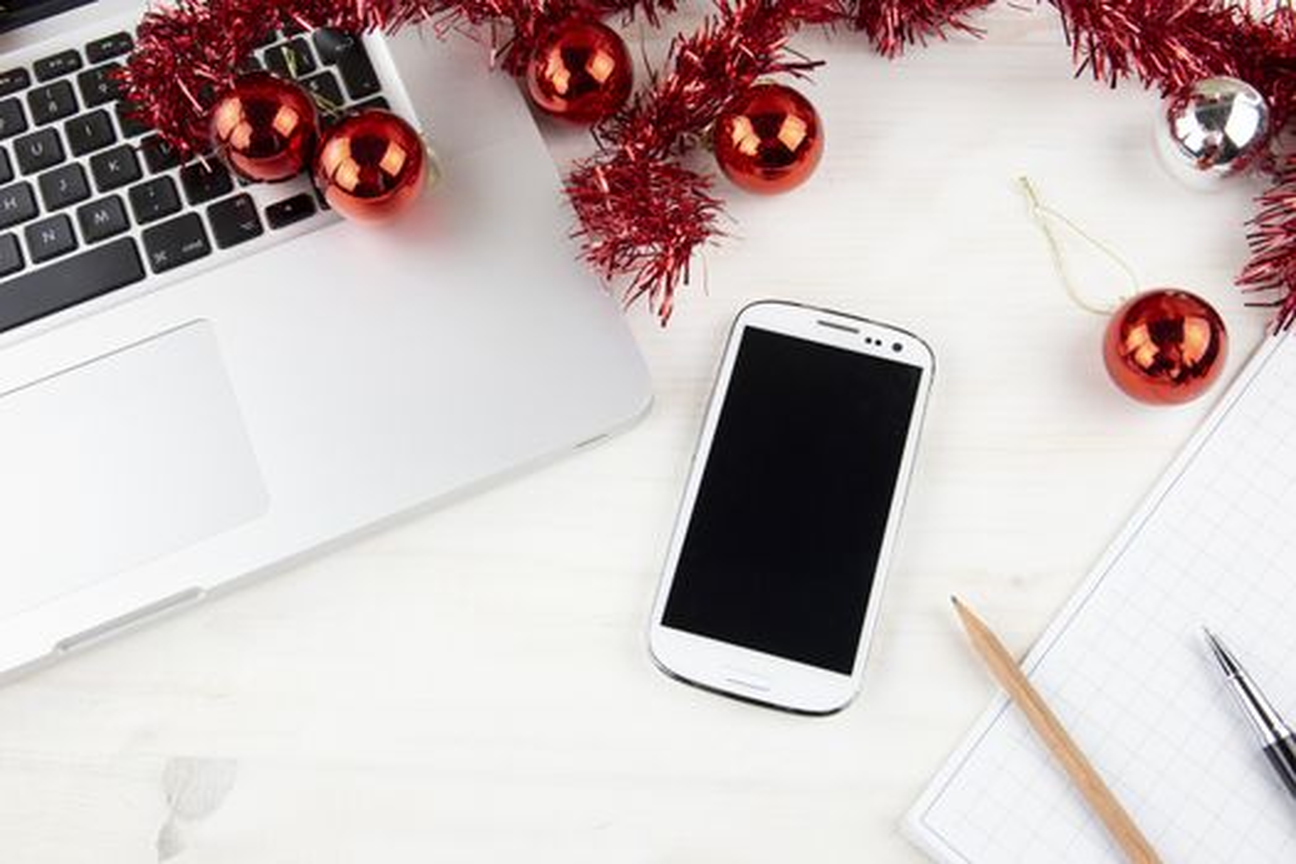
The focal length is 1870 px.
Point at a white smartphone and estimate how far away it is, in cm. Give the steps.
Position in the image: (793, 509)
Endpoints: (744, 697), (843, 317)
Size in pixels = √((843 − 744)² + (697 − 317)²) = 393 px
Real size ≈ 13.1 cm
Depth = focal length × real size ÷ size in pixels = 1870 × 13.1 ÷ 393 = 62.3 cm
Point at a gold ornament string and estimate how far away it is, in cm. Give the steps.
Position in the image: (1060, 257)
Endpoints: (1018, 178), (1119, 304)
Size in pixels = √((1119 − 1018)² + (304 − 178)²) = 161 px
Real size ≈ 5.6 cm
Depth = focal length × real size ÷ size in pixels = 1870 × 5.6 ÷ 161 = 65.0 cm
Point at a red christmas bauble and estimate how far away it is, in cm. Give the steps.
Position in the image: (1166, 346)
Endpoints: (1104, 356), (1228, 336)
Size in pixels = √((1228 − 1104)² + (356 − 336)²) = 126 px
Real size ≈ 4.1 cm
Depth = focal length × real size ÷ size in pixels = 1870 × 4.1 ÷ 126 = 60.8 cm
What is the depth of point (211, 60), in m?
0.615
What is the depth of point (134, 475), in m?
0.612
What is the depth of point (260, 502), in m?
0.611
